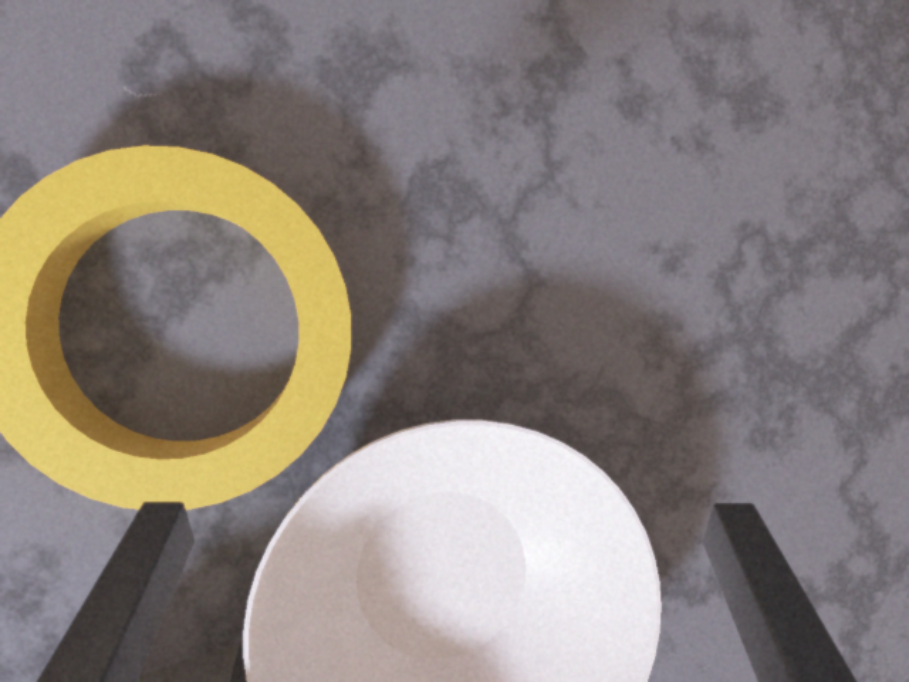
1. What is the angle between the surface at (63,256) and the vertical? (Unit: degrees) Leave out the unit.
0
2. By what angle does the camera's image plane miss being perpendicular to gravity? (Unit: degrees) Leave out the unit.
11
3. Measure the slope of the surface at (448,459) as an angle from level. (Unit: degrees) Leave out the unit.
40
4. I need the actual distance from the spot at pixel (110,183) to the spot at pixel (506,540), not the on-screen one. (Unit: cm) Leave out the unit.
17.4
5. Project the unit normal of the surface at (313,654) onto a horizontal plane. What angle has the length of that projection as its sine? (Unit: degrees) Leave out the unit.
44
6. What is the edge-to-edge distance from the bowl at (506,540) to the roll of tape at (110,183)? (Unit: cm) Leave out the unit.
1.1
